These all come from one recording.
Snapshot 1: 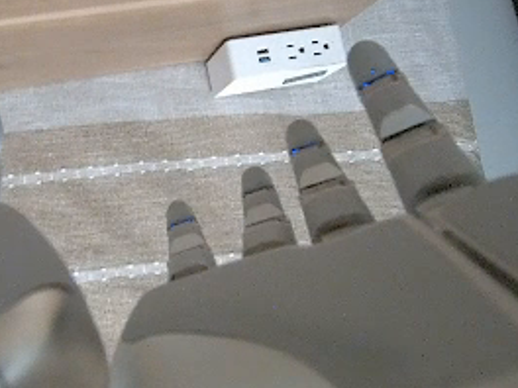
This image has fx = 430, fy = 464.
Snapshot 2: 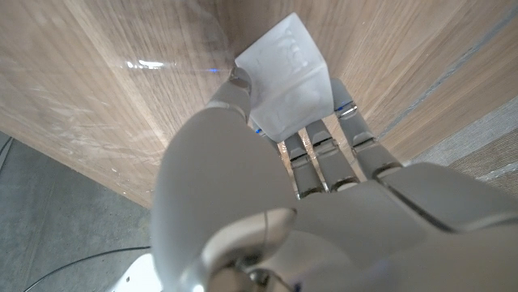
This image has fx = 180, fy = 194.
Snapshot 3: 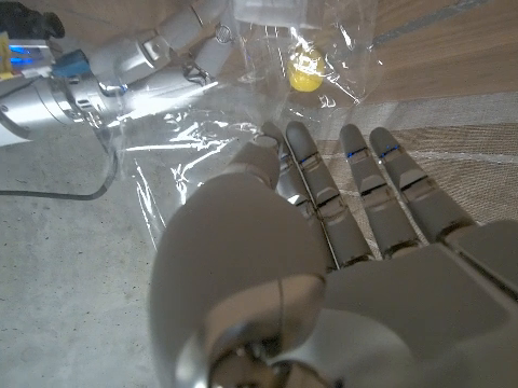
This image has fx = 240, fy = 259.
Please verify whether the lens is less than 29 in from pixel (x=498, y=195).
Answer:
Yes
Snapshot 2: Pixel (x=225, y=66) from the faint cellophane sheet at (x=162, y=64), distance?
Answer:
About 1.8 in
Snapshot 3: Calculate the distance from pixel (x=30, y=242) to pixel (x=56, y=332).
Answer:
About 10.4 in
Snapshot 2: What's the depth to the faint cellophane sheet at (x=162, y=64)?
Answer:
About 5.2 in
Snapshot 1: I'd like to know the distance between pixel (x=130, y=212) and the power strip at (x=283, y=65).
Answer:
About 8.3 in
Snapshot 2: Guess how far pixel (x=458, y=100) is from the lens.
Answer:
About 11.8 in
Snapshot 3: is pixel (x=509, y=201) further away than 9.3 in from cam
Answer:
Yes
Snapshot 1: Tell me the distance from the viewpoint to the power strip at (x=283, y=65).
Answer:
About 17.6 in
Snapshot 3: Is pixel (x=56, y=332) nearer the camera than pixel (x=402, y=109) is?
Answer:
No
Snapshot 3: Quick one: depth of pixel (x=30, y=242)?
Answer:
About 27.6 in
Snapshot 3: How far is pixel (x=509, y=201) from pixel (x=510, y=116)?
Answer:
About 4.9 in
